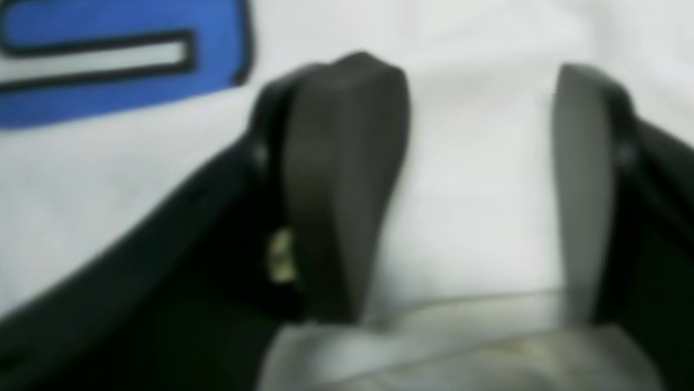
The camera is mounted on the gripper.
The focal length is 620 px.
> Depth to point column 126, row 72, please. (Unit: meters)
Around 0.186 metres
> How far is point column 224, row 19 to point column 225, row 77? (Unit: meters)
Around 0.016 metres
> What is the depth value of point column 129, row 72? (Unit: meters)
Around 0.186 metres
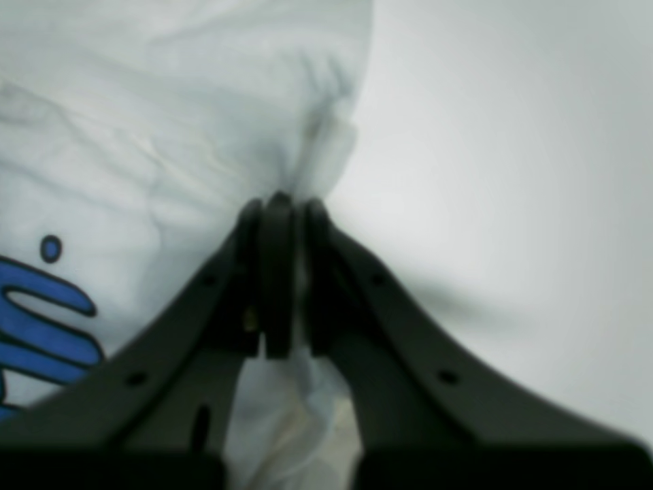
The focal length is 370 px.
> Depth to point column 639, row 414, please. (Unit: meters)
Around 0.218 metres
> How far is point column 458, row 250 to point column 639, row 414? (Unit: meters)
Around 0.140 metres
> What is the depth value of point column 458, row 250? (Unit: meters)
Around 0.198 metres
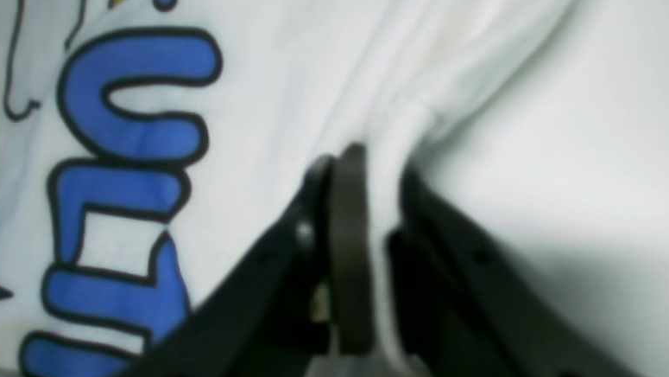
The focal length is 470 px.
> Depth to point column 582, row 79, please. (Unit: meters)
Around 0.117 metres
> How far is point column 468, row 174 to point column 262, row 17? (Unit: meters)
Around 0.081 metres
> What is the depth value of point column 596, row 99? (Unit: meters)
Around 0.115 metres
